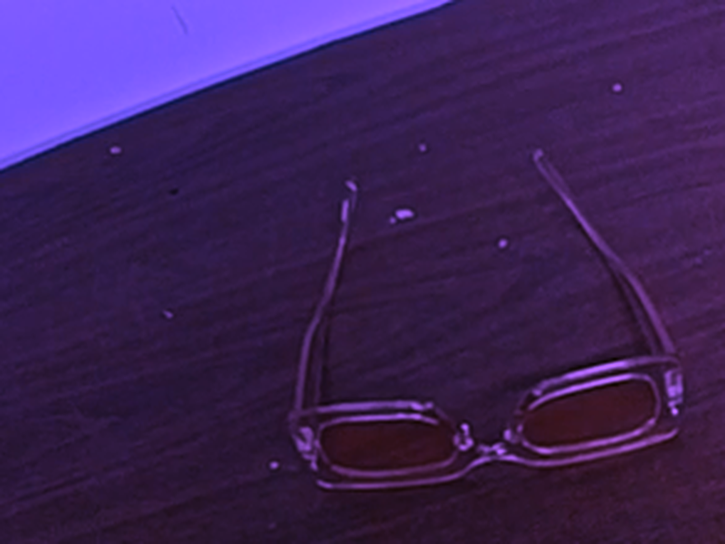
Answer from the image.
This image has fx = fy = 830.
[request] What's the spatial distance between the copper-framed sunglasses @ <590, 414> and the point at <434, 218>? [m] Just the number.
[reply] 0.146
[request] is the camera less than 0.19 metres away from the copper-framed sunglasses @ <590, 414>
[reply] No
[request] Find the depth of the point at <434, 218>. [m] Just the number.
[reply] 0.404
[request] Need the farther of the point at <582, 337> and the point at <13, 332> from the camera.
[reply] point at <13, 332>
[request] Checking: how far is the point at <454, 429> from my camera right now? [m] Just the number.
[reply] 0.298
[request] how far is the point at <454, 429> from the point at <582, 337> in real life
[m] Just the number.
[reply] 0.076
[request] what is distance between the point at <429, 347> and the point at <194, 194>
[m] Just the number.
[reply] 0.182
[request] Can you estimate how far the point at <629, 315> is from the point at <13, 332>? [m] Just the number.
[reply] 0.321
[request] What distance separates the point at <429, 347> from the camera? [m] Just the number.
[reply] 0.356
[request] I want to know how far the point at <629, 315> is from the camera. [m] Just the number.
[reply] 0.338
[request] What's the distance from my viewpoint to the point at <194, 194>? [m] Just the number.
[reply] 0.466
